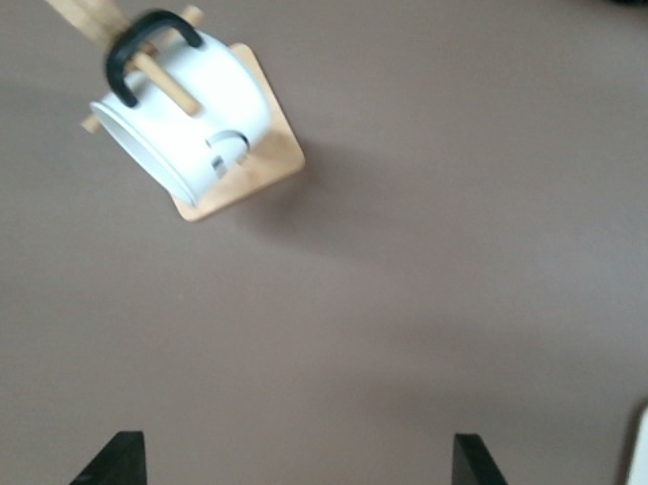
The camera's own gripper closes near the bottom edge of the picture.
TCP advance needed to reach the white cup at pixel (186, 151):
0.175 meters.
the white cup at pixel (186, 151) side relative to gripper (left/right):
Left.
